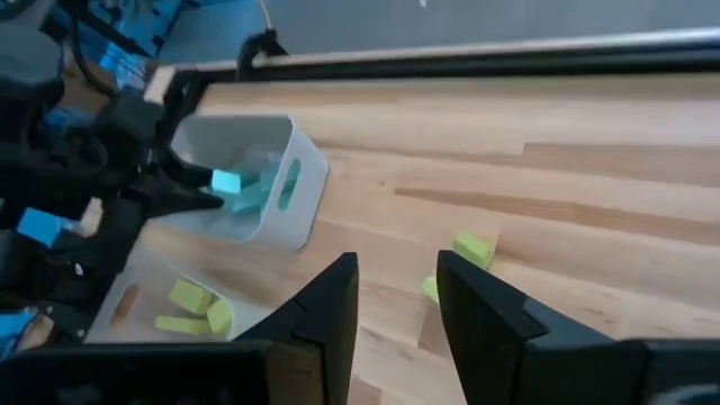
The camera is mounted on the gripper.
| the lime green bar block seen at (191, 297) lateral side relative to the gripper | Left |
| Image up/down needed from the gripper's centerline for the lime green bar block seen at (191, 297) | Down |
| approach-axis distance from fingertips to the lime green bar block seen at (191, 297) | 0.271 m |
